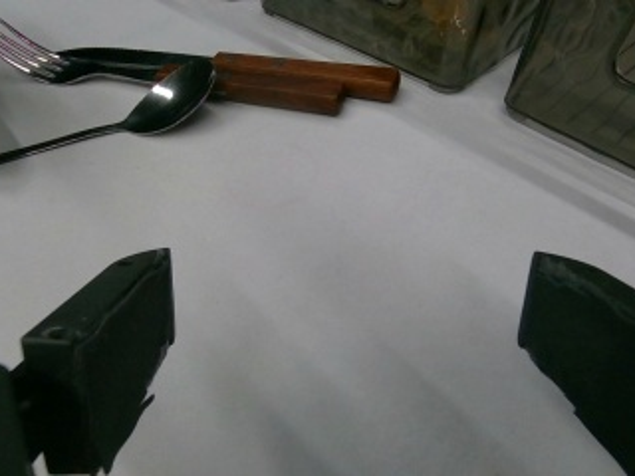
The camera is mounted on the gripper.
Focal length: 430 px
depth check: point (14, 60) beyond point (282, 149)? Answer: Yes
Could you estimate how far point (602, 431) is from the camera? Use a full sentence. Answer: Point (602, 431) appears at a camera distance of 7.3 centimetres.
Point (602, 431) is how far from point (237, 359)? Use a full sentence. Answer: The actual distance between point (237, 359) and point (602, 431) is close to 9.0 centimetres.
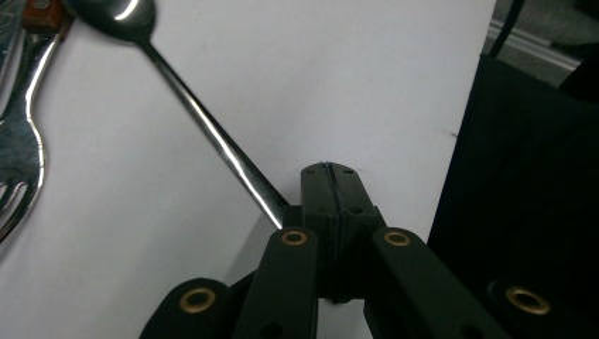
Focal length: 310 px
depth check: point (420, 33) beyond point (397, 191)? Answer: Yes
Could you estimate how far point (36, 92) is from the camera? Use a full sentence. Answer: Point (36, 92) appears at a camera distance of 12.0 centimetres.
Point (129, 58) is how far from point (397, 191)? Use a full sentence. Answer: The actual distance between point (397, 191) and point (129, 58) is close to 12.5 centimetres.
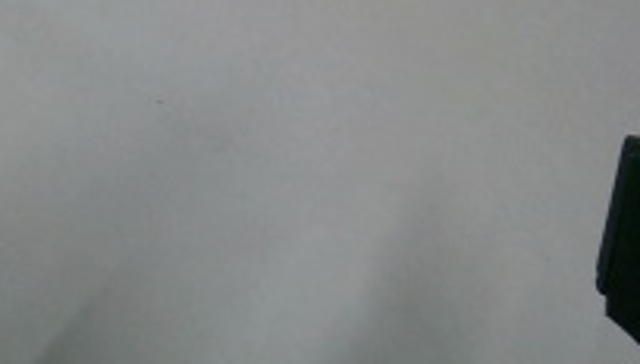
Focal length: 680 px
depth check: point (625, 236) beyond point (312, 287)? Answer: No
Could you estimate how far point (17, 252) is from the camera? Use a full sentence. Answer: Point (17, 252) appears at a camera distance of 12.6 centimetres.
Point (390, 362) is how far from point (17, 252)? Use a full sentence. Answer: The actual distance between point (17, 252) and point (390, 362) is close to 7.4 centimetres.
